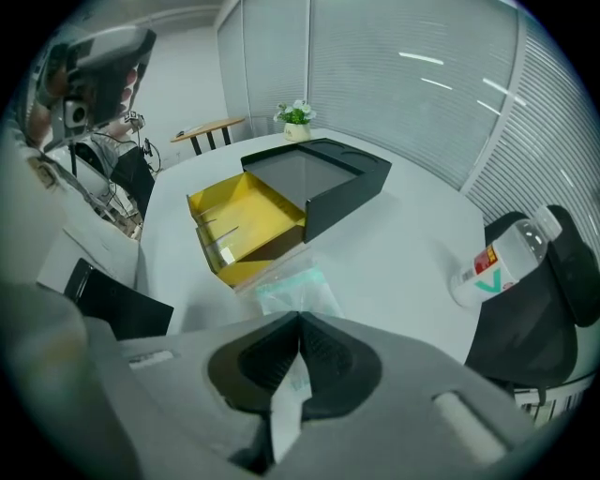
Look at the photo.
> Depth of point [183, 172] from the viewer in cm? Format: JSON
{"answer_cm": 41.2}
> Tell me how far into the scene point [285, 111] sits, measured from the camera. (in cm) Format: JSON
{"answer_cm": 48.0}
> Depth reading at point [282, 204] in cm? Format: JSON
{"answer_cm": 26.7}
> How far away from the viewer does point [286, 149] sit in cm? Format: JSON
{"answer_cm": 29.6}
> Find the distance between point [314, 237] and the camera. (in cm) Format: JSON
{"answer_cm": 22.7}
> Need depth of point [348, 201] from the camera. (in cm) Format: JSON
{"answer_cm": 22.5}
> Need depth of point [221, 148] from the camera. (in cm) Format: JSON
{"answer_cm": 55.2}
